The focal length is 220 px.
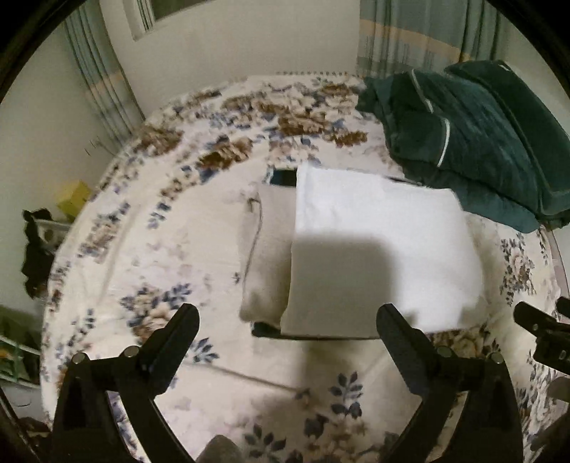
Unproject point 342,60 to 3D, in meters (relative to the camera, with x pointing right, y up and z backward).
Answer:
(0.306, 0.982, -0.863)

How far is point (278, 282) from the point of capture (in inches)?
8.65

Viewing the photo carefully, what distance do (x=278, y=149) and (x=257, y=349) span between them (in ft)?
1.524

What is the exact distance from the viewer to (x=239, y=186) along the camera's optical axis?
18.94 inches

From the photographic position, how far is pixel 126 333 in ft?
1.054

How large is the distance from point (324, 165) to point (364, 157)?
0.112 m

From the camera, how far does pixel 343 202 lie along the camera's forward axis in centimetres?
25.6

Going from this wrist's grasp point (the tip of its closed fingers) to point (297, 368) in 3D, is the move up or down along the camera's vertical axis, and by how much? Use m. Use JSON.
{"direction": "down", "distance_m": 0.165}

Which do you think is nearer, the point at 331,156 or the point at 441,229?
the point at 441,229

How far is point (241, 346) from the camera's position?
31.9cm

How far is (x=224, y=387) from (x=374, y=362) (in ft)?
0.809

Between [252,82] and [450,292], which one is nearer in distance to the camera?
[450,292]

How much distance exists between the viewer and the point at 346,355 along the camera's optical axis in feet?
0.996

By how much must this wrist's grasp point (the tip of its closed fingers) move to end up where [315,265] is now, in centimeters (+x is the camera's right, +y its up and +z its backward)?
(3.0, 0.9, -8.9)

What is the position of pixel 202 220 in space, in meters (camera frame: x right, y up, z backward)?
(-0.178, 0.041, -0.441)

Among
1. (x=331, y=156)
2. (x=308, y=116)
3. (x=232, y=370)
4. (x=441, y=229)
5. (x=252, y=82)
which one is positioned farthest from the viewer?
(x=252, y=82)

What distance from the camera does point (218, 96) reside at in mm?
761

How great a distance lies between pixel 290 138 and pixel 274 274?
0.457m

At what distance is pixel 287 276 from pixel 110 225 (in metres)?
0.550

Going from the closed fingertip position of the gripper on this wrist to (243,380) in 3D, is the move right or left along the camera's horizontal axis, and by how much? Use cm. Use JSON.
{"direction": "left", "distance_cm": 6.8}

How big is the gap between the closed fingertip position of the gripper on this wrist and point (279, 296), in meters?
0.088

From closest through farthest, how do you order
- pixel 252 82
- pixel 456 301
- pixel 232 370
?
1. pixel 456 301
2. pixel 232 370
3. pixel 252 82

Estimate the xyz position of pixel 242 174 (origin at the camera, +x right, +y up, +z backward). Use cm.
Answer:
(-10.6, 15.7, -49.8)

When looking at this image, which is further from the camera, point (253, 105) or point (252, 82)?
point (252, 82)

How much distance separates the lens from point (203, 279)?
0.378m

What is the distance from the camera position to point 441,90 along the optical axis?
0.364 meters

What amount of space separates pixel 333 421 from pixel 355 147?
23.78 inches
